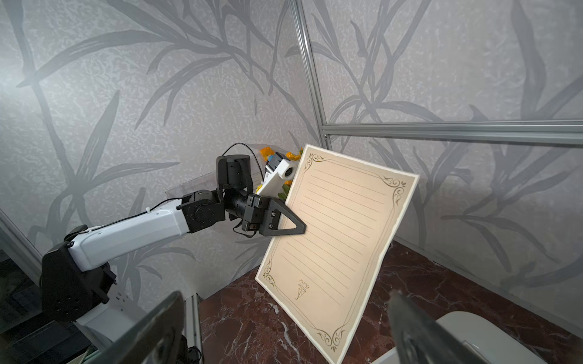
the spot at pixel <223, 161> observed depth: 0.402 m
the spot at pixel <446, 278> distance from the spot at pixel <295, 292>: 0.501 m
viewer distance to the spot at pixel <295, 292>: 0.330 m
depth of the spot at pixel <288, 203>: 0.379 m
viewer distance to the spot at pixel <170, 122>: 0.659 m
